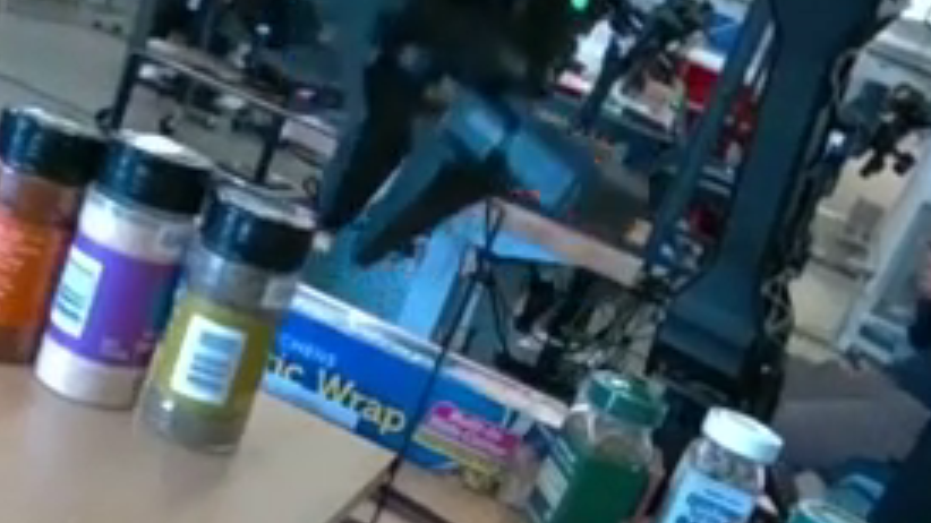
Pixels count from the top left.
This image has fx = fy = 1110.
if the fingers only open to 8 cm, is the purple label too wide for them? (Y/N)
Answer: N
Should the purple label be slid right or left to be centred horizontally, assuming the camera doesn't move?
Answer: Right
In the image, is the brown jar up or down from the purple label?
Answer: Up
